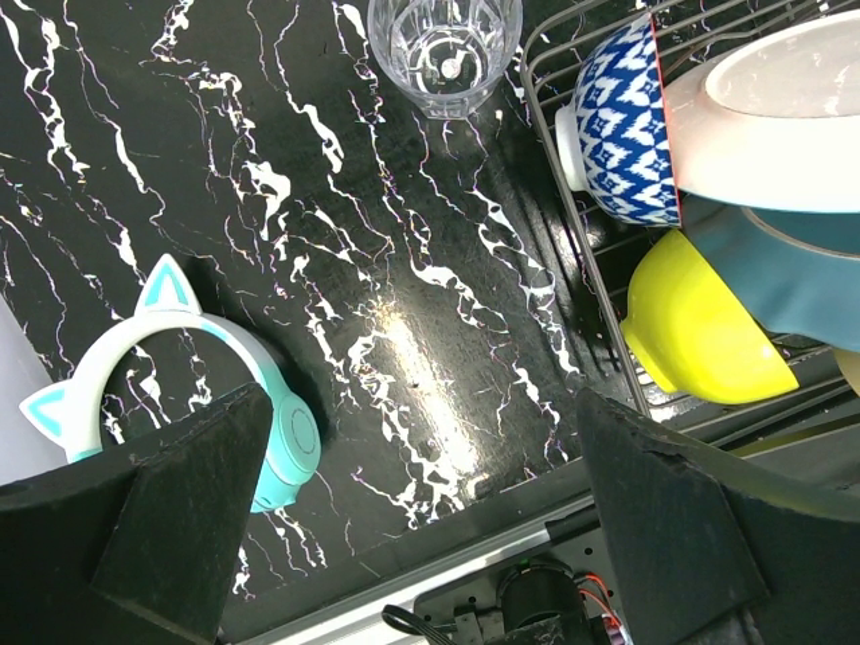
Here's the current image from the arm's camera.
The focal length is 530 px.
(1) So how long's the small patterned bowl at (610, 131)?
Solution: 0.092 m
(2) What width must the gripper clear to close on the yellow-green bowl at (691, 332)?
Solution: 0.092 m
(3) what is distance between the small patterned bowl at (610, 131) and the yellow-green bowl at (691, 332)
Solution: 0.111 m
